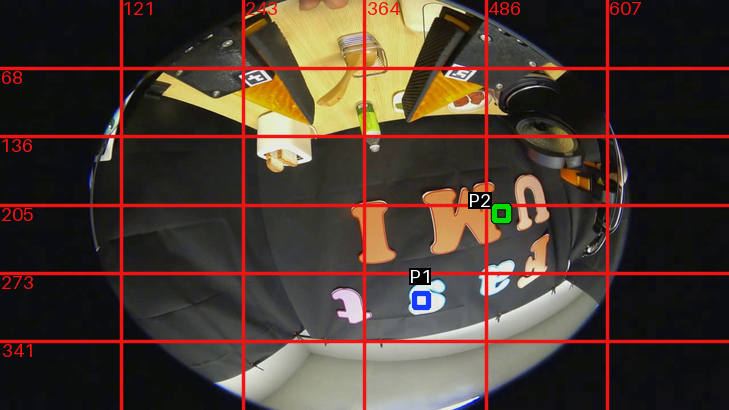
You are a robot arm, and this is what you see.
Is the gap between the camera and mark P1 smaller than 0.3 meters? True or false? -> false
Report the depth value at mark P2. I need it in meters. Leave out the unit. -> 0.668
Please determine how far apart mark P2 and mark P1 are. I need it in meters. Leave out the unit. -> 0.612
